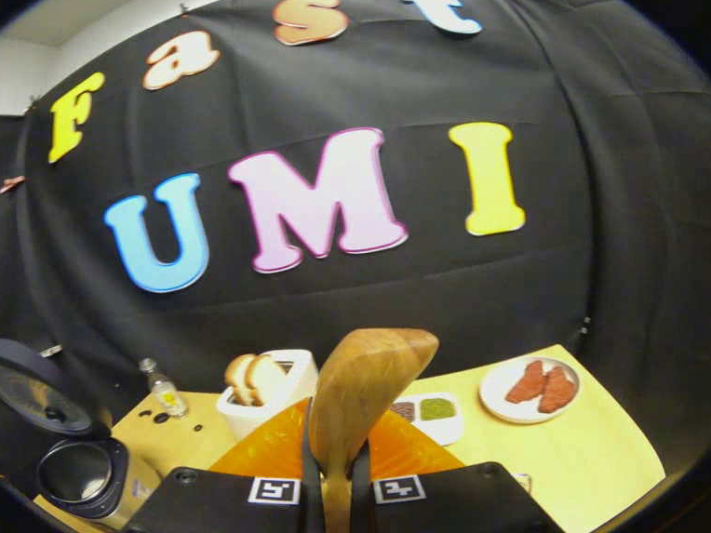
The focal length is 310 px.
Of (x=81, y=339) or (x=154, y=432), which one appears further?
(x=81, y=339)

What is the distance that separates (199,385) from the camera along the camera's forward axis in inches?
28.39

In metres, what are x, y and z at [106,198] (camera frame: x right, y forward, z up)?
(-0.683, 0.593, 0.216)

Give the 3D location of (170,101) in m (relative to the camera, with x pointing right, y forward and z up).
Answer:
(-0.471, 0.555, 0.492)

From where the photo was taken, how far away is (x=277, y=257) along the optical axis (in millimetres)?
658

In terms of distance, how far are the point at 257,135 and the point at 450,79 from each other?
514mm

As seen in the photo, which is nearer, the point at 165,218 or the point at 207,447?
the point at 207,447

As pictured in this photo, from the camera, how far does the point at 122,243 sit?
621 mm

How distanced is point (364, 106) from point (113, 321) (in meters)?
0.966

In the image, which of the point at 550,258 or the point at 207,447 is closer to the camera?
the point at 207,447

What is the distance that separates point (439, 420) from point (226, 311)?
21.90 inches

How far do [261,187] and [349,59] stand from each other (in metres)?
0.436

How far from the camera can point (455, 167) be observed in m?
0.640

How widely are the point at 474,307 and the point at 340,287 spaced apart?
13.45 inches

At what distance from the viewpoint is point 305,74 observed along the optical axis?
572 mm

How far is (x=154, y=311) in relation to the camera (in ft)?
2.189

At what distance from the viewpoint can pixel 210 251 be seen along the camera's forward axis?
64.8 cm

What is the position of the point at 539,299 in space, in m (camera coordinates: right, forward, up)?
(0.517, 0.721, -0.106)

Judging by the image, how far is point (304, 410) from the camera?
0.116 metres

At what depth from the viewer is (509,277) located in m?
0.700

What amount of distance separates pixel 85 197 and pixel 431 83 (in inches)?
40.32
